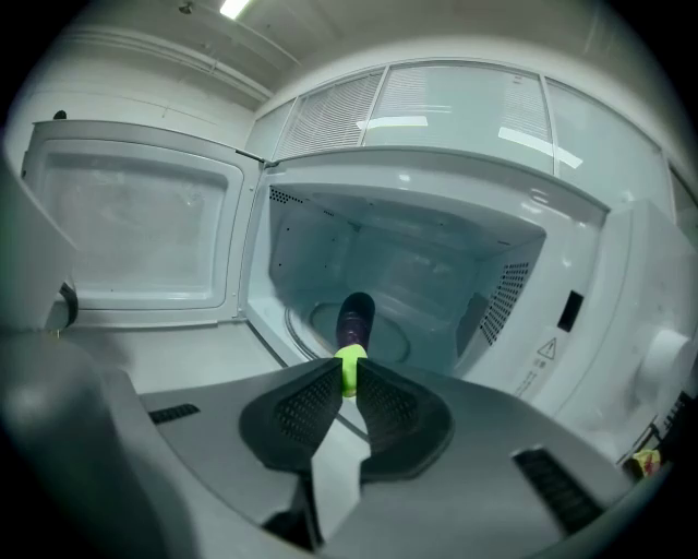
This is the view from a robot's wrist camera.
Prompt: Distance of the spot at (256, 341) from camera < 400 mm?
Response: Yep.

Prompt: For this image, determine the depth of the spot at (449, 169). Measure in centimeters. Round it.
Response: 8 cm.

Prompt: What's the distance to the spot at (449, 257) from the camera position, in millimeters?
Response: 307 mm.

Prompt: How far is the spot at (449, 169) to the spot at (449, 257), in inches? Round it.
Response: 11 in.

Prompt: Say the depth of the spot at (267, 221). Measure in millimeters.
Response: 212 mm.

